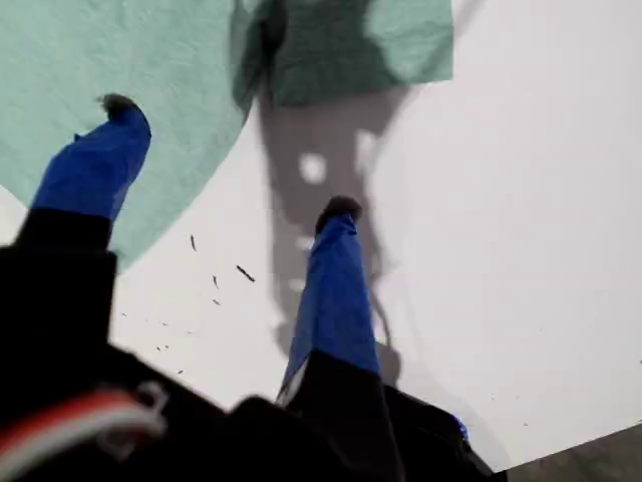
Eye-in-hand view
| greater camera distance (the point at (564,172), the point at (221,266)) | The point at (221,266) |
| camera depth of the point at (363,170) | 0.28 m |
| depth reading for the point at (17,196) | 0.34 m |
